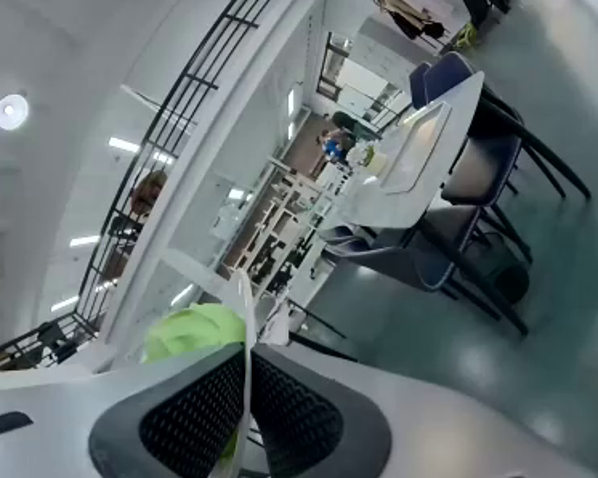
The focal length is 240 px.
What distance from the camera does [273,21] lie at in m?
2.944

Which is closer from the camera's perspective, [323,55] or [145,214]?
[145,214]

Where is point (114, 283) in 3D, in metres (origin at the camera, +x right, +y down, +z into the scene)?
(-3.433, 0.885, 3.717)

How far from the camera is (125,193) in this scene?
11.958 ft

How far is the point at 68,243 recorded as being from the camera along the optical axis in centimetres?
413.8

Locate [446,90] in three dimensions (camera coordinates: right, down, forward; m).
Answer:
(0.673, -0.630, 0.918)

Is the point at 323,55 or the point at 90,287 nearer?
the point at 90,287

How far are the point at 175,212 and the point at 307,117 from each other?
5.353 meters

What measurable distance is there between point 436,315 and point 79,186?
6.166 metres

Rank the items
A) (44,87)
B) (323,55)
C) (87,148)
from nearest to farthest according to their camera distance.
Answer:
1. (44,87)
2. (87,148)
3. (323,55)

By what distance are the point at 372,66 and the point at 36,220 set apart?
25.003ft

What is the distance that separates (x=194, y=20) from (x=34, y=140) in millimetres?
3603

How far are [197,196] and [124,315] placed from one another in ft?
8.491

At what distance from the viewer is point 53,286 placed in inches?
163.67

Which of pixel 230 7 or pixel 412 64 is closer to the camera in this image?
pixel 230 7

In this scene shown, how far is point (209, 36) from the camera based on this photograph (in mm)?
3129

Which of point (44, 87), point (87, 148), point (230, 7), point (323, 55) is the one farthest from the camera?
point (323, 55)

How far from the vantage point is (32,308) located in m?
3.669

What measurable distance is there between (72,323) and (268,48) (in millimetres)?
6324

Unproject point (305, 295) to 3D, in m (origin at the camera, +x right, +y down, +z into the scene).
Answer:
(0.127, 1.008, 4.295)

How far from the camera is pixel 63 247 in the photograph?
403.6cm

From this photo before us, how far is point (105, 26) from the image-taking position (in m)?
2.300

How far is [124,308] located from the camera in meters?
3.548
